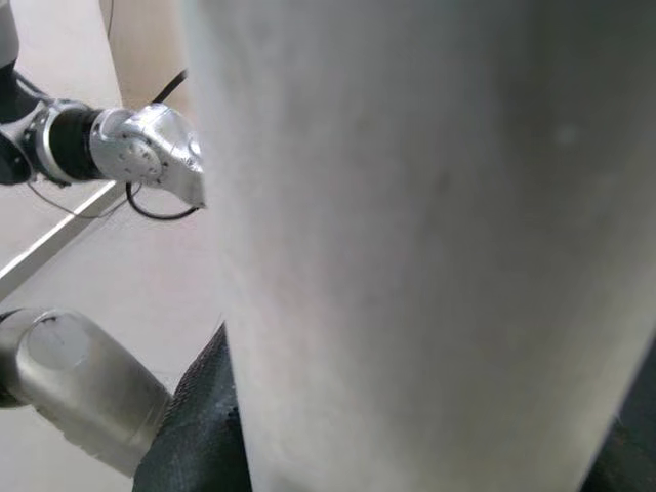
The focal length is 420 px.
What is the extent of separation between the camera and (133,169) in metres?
0.312

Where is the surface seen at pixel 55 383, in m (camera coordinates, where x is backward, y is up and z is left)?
(-0.364, -0.127, 0.240)

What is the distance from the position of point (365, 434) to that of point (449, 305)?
0.075 ft

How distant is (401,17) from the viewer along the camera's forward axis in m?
0.036

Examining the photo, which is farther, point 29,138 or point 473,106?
point 29,138

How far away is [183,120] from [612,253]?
0.314m

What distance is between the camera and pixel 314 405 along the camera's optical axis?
0.183 feet

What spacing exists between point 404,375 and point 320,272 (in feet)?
0.056

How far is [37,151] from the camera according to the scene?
1.131ft

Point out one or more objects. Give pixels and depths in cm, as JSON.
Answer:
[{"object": "leg", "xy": [431, 247], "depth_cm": 4.4}]

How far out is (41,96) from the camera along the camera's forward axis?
0.359m

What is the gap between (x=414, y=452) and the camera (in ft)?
0.184

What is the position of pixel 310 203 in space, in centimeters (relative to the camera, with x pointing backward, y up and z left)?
(-4.5, 0.4, 0.2)

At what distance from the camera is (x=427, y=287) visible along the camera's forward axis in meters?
0.046

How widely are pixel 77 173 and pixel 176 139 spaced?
11.2 cm

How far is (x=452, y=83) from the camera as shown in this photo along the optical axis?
0.037 m

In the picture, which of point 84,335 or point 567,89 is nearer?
point 567,89

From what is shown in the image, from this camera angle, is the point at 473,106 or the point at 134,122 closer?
the point at 473,106
